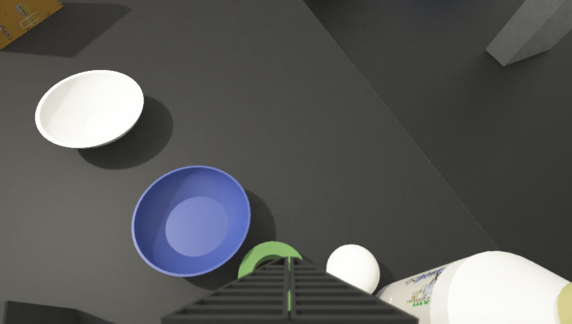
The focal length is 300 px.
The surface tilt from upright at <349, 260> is 66°.
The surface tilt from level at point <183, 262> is 43°.
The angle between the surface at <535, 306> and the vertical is 33°.
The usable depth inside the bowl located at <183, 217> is 2.3 cm.
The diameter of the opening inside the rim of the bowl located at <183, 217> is 8.5 cm.
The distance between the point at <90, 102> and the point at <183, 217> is 15.7 cm.
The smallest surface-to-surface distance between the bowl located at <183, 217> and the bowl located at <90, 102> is 5.6 cm.
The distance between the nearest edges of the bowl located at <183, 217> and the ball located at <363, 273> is 6.6 cm.
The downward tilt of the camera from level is 60°.
